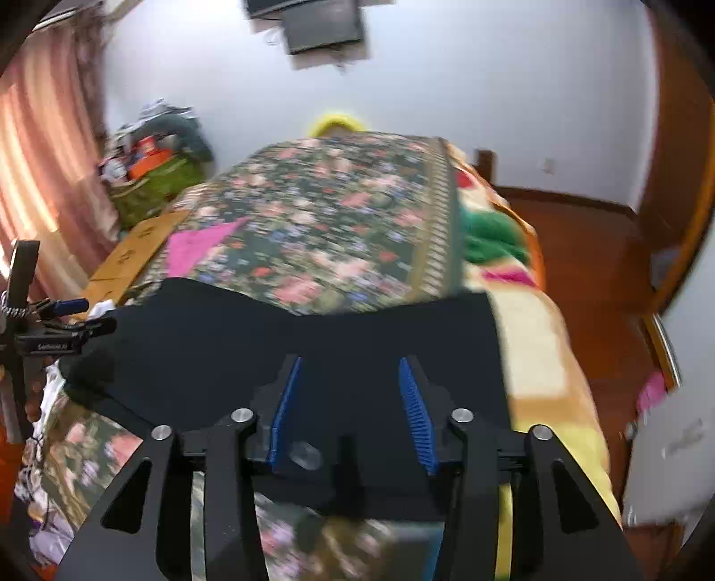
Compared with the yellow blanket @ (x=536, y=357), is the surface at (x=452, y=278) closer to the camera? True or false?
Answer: false
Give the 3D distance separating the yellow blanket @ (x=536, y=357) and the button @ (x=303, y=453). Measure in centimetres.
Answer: approx. 21.3 cm
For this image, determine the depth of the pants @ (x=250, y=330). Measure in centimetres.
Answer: approx. 28.1 cm
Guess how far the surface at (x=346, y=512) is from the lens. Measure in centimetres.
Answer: approx. 13.4 cm
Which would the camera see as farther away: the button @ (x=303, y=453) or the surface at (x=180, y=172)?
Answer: the surface at (x=180, y=172)
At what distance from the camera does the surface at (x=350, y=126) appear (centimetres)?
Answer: approx. 132.1 cm
